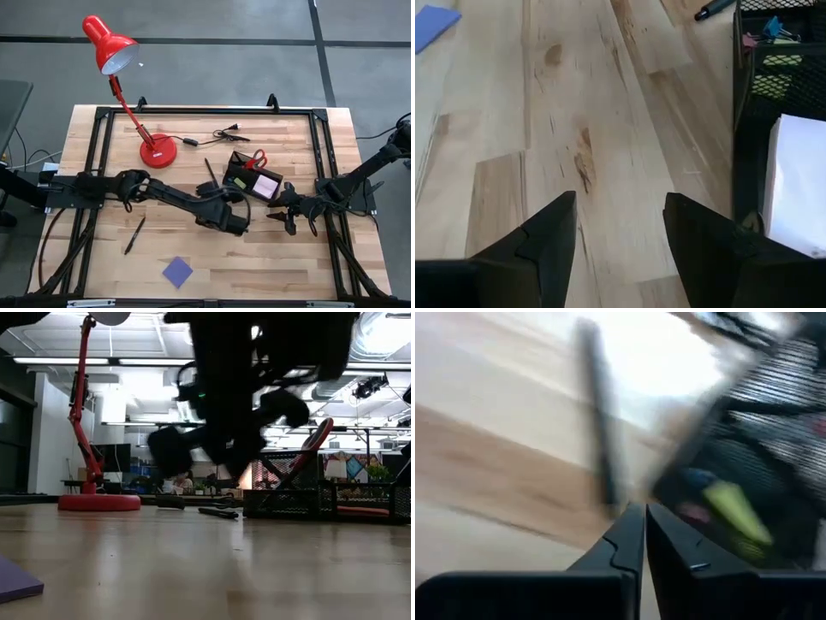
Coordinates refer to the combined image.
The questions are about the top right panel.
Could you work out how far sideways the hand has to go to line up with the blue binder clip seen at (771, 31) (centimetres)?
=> 11.5 centimetres right.
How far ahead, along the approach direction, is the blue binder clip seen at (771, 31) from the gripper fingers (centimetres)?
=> 12.4 centimetres.
